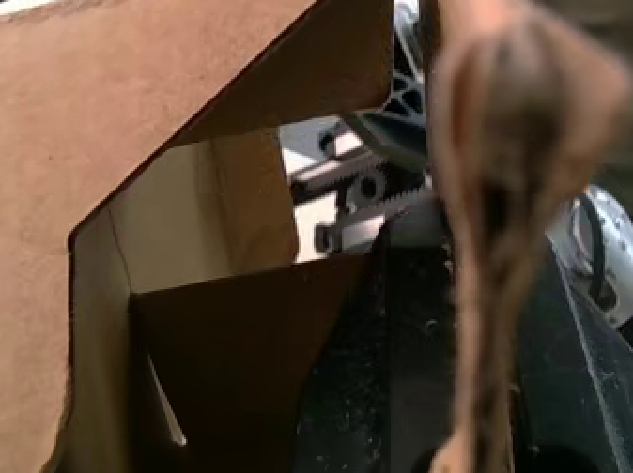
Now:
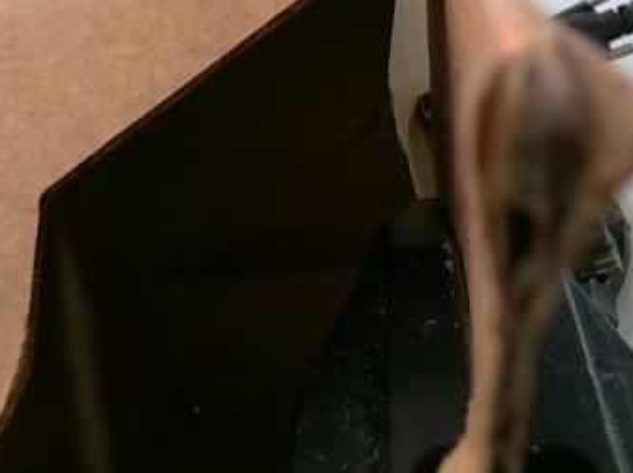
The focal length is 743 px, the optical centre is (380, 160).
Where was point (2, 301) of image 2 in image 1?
moved
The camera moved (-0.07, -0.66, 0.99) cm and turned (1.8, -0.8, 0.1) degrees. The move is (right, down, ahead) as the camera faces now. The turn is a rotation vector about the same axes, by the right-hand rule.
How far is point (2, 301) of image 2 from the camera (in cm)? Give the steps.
In image 1: it moved, so can't triangulate
Estimated depth: about 6.7 cm
